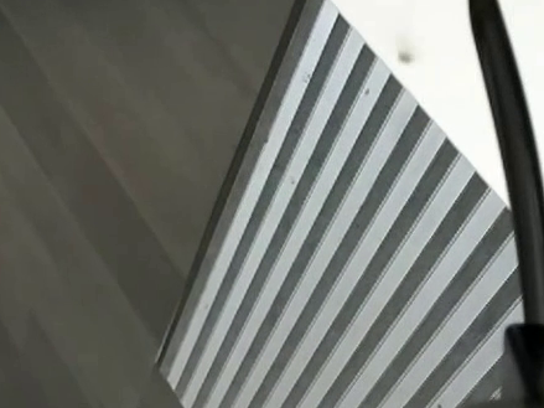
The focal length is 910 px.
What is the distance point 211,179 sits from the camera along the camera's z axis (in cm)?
193.4

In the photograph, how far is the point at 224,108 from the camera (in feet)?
5.97

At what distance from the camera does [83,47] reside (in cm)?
219.9

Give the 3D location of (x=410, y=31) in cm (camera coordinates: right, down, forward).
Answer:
(5.8, -7.1, 38.1)

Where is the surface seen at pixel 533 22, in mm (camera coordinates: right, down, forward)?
(94, -65, 325)

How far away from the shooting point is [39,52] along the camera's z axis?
7.840 ft

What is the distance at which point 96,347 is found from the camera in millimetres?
2662

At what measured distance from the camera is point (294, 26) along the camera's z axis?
1.57m

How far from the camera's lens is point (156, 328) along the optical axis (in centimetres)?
233.0

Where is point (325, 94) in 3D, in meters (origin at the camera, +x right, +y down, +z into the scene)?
(0.026, -0.052, 0.442)

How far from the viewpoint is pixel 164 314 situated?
7.452 ft

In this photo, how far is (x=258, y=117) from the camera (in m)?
1.73
